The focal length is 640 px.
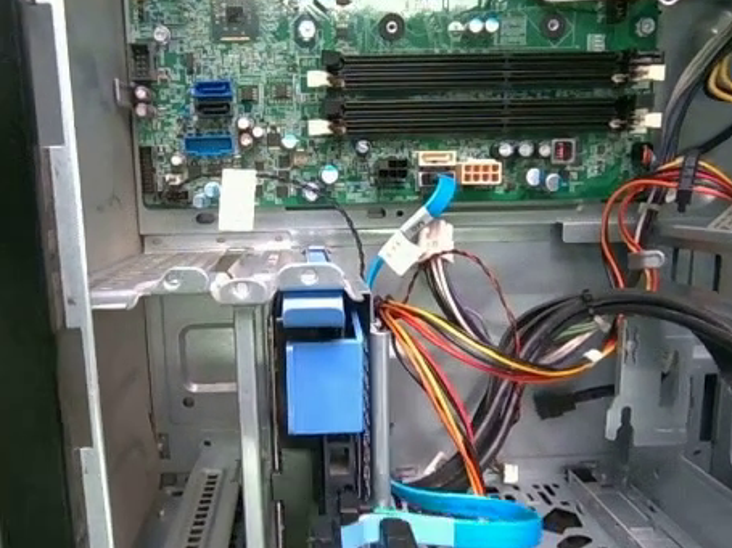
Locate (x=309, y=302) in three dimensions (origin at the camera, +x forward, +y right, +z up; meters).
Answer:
(0.165, -0.015, -0.008)

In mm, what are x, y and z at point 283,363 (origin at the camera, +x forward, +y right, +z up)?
(171, -22, -25)

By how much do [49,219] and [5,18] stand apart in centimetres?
4.5

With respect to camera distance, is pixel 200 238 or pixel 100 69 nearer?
pixel 100 69

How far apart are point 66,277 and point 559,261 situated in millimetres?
250

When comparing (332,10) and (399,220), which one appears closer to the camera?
(332,10)

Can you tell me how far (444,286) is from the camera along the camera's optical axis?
302 millimetres

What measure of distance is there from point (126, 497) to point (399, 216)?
17.9cm

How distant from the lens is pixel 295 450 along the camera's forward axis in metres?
0.18

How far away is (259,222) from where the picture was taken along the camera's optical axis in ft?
1.01

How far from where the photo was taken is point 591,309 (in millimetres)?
286

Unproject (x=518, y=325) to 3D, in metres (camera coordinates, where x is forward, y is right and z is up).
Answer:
(0.293, 0.069, -0.024)

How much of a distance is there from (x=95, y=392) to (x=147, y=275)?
1.89 inches

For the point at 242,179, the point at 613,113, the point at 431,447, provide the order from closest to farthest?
the point at 242,179
the point at 613,113
the point at 431,447

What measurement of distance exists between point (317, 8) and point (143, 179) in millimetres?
112

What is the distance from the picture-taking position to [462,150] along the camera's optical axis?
305 mm

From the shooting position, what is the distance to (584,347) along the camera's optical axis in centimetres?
31.0

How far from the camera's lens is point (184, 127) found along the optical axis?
0.29 meters

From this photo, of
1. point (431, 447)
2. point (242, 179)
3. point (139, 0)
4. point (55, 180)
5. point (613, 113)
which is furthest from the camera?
point (431, 447)

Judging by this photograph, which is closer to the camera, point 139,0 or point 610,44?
point 139,0

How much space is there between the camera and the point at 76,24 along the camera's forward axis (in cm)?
22.7

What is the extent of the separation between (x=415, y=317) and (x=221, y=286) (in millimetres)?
127

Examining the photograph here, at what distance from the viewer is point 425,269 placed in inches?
12.34
